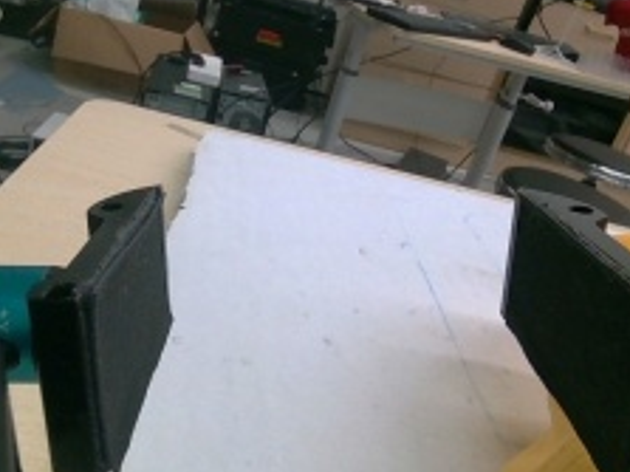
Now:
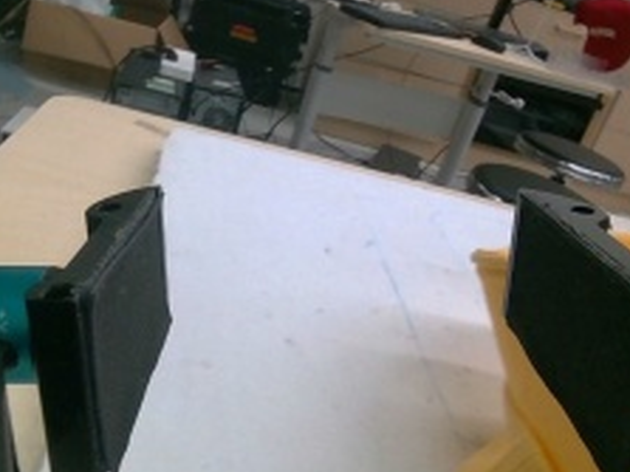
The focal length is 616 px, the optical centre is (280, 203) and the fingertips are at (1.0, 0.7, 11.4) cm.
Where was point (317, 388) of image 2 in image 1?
[357, 387]
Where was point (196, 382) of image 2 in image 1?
[236, 380]
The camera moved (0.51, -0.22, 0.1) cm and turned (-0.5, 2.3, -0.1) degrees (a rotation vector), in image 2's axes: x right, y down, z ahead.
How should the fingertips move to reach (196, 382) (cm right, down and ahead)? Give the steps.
Match in image 1: (236, 380)
Lens distortion: small
Corrected for the turn = (236, 380) rotated by (0.5, -2.3, 0.1) degrees = (211, 375)
Parallax in x = 211 - 196 = 15 px
Pixels from centre = 211 - 280 = -69 px
Depth = (focal length * move right - pixels from centre * move ahead) / parallax = (616 * 0.51 - (-69) * 0.1) / 15 = (314.16 - (-6.9)) / 15 = 321.06 / 15 = 21.4 cm
Right of the camera = (x - centre x) * depth / focal length = (196 - 280) * 21.4 / 616 = -2.9 cm
Down from the camera = (y - centre y) * depth / focal length = (382 - 203) * 21.4 / 616 = 6.2 cm
From the fingertips = (right, down, depth) - fingertips = (-2.9, 6.2, 21.4) - (1.0, 0.7, 11.4) = (-3.9, 5.5, 10.0) cm
Would closing now pinch that exact spot? no
